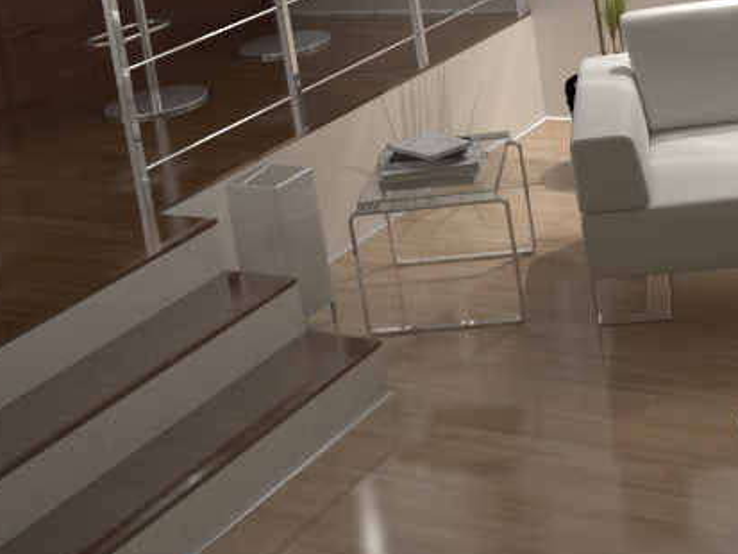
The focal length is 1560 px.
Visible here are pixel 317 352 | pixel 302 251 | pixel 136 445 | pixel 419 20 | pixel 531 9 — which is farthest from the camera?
pixel 531 9

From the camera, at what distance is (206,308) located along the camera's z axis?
14.0ft

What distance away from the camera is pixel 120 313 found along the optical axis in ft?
13.7

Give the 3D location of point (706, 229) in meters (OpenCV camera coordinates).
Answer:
(0.89, -0.12, 4.20)

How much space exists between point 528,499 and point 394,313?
1200 millimetres

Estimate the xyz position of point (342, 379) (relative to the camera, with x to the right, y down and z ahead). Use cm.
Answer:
(-7, 25, 415)

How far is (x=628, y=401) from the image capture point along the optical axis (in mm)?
4080

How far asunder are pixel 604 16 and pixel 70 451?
2665 millimetres

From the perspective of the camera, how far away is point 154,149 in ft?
17.2

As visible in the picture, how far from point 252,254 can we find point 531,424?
1.06 metres

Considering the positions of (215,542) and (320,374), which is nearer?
(215,542)

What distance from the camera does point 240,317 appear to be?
4193 mm

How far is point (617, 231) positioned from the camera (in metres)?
4.25

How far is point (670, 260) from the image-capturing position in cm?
425

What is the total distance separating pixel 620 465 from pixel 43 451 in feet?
4.27

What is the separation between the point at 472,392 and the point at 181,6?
2.81m

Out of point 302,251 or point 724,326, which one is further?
point 302,251

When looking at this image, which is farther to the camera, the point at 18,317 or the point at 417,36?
the point at 417,36

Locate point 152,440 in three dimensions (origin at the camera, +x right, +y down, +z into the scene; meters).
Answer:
(-0.52, 0.38, 3.96)

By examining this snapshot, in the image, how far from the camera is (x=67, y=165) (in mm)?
5234

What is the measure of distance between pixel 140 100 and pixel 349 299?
1.33 meters

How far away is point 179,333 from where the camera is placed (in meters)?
4.14

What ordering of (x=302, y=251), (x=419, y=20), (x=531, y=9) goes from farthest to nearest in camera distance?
(x=531, y=9) > (x=419, y=20) > (x=302, y=251)
